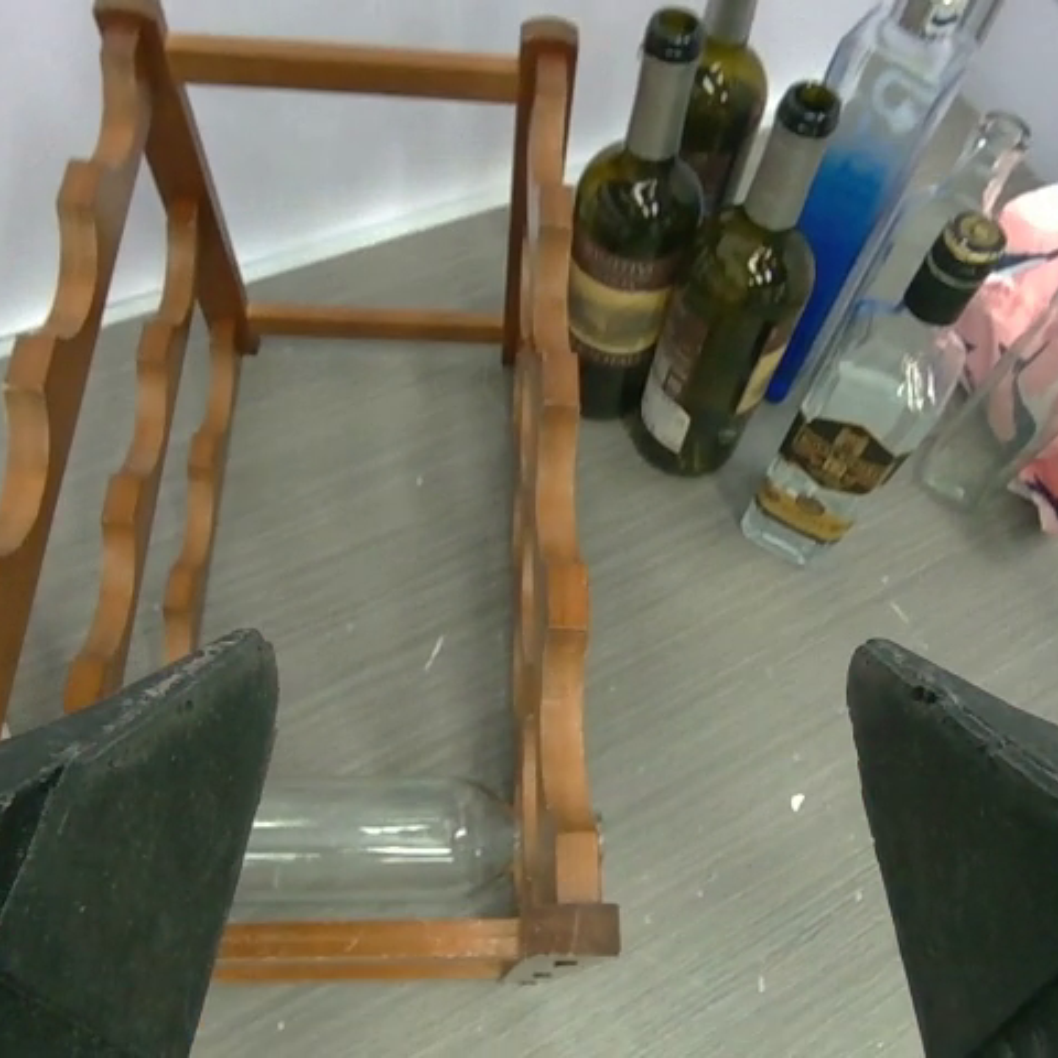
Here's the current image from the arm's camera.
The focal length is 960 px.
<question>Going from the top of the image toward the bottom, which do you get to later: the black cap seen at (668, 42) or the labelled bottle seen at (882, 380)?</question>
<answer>the labelled bottle</answer>
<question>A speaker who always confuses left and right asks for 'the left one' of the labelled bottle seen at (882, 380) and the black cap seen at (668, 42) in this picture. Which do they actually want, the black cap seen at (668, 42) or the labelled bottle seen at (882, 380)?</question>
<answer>the labelled bottle</answer>
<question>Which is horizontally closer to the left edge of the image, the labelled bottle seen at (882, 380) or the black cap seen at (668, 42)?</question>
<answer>the black cap</answer>
